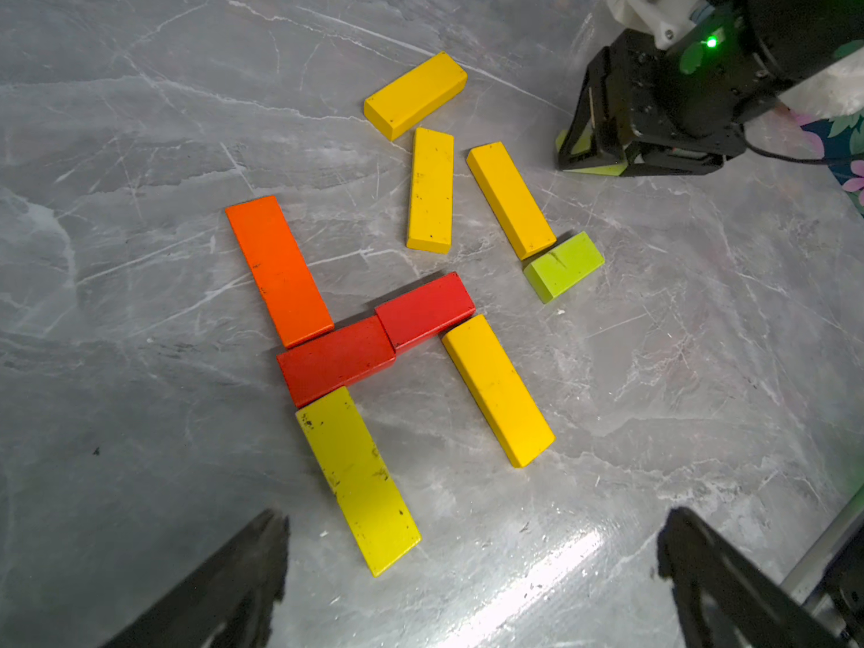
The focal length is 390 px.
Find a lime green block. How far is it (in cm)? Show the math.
Pixel: (563, 265)
Edges: (551, 247), (575, 283)
Size in pixels = sqrt((575 - 551)**2 + (283 - 247)**2) = 43 px
True size ~ 3.1 cm
Distance = focal length * true size / size in pixels = 390 * 3.1 / 43 = 28.1 cm
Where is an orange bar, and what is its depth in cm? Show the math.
Pixel: (278, 271)
Edges: (250, 201), (310, 339)
Size in pixels = sqrt((310 - 250)**2 + (339 - 201)**2) = 150 px
True size ~ 9.0 cm
Distance = focal length * true size / size in pixels = 390 * 9.0 / 150 = 23.4 cm
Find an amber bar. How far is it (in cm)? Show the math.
Pixel: (497, 388)
Edges: (477, 404), (521, 379)
Size in pixels = sqrt((521 - 477)**2 + (404 - 379)**2) = 51 px
True size ~ 3.2 cm
Distance = focal length * true size / size in pixels = 390 * 3.2 / 51 = 24.5 cm
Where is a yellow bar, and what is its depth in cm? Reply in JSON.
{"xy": [358, 480], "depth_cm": 20.7}
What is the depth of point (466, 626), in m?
0.21
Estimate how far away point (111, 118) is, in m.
0.24
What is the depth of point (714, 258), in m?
0.37
